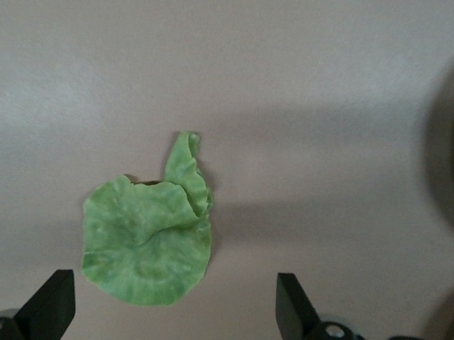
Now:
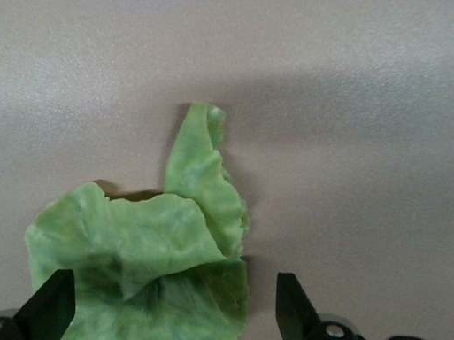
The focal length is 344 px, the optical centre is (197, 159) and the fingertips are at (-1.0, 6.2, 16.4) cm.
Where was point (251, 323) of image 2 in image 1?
[213, 261]
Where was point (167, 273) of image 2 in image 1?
[165, 227]
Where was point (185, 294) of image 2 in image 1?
[175, 241]
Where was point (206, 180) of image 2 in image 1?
[188, 174]
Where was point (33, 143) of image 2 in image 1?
[85, 152]
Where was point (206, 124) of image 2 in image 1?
[188, 143]
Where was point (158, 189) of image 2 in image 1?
[161, 180]
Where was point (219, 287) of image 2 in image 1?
[194, 236]
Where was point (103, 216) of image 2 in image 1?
[129, 194]
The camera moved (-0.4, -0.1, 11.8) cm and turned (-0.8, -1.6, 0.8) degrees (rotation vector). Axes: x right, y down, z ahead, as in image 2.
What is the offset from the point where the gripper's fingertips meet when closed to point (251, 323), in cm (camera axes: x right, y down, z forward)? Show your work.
Same point in image 1: (213, 261)
Lens distortion: small
Without the rotation = (213, 261) rotated by (0.8, 1.6, -0.8) degrees = (224, 256)
Parallax in y = 256 - 323 = -67 px
Pixels from centre = 256 - 159 = 97 px
Depth = (focal length * move down - pixels from centre * move ahead) / parallax = (344 * (-0.1) - 97 * 11.8) / (-67) = (-34.4 - 1144.6) / (-67) = -1179 / (-67) = 17.6 cm
Right of the camera = (x - centre x) * depth / focal length = (251 - 197) * 17.6 / 344 = 2.8 cm
Down from the camera = (y - centre y) * depth / focal length = (323 - 159) * 17.6 / 344 = 8.4 cm
Offset = (right, down, depth) - fingertips = (2.8, 8.4, 17.6) - (-1.0, 6.2, 16.4) = (3.8, 2.2, 1.2) cm
Between the fingers? no
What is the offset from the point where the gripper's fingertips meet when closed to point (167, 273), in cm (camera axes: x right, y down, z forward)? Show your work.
Same point in image 1: (165, 227)
Lens distortion: small
Without the rotation = (165, 227) rotated by (0.8, 1.6, -0.8) degrees = (176, 222)
Parallax in y = 222 - 273 = -51 px
Pixels from centre = 222 - 159 = 63 px
Depth = (focal length * move down - pixels from centre * move ahead) / parallax = (344 * (-0.1) - 63 * 11.8) / (-51) = (-34.4 - 743.4) / (-51) = -777.8 / (-51) = 15.3 cm
Right of the camera = (x - centre x) * depth / focal length = (167 - 197) * 15.3 / 344 = -1.3 cm
Down from the camera = (y - centre y) * depth / focal length = (273 - 159) * 15.3 / 344 = 5.1 cm
Offset = (right, down, depth) - fingertips = (-1.3, 5.1, 15.3) - (-1.0, 6.2, 16.4) = (-0.3, -1.1, -1.1) cm
Between the fingers? maybe
